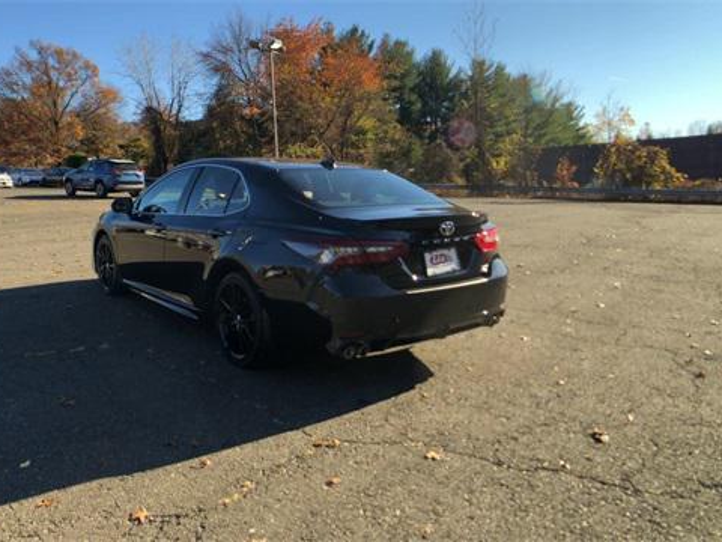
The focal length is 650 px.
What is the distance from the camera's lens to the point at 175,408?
13.4 feet

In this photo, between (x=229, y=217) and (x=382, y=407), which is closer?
(x=382, y=407)

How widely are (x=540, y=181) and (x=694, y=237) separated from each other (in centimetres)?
2114

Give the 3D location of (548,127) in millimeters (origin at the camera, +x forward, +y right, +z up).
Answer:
(53300, 14932, 11515)

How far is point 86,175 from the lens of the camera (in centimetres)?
2718

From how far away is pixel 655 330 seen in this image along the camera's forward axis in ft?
19.9

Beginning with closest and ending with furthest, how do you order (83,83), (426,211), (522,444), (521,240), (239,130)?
(522,444) → (426,211) → (521,240) → (239,130) → (83,83)

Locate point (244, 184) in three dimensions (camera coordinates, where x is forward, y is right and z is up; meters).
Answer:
(4.99, -0.91, 0.67)

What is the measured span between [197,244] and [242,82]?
42.3 metres

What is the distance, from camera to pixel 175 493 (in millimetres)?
3082

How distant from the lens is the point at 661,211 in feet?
64.3

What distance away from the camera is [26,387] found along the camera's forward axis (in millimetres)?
4360

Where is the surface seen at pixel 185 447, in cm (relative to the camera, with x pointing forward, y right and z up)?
(355, -97, -98)

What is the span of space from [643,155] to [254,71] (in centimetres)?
2748

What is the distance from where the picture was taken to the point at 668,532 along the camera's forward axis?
2.85m

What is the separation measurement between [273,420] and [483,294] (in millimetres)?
1708

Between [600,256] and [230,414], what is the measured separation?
315 inches

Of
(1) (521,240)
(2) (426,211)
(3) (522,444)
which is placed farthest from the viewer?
(1) (521,240)

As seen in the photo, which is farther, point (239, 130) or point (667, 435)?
point (239, 130)

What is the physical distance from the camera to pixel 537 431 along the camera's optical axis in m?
3.85

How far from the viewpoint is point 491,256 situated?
4.76m

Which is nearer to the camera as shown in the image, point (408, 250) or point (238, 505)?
point (238, 505)

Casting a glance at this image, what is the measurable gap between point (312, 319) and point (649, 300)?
4632mm
